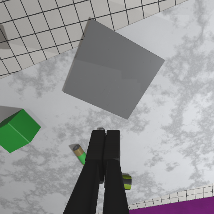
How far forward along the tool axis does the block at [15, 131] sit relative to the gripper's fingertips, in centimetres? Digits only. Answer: 9.5
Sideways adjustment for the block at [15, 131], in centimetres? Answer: left by 13.4
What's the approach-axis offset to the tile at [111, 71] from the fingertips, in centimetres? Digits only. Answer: 13.4
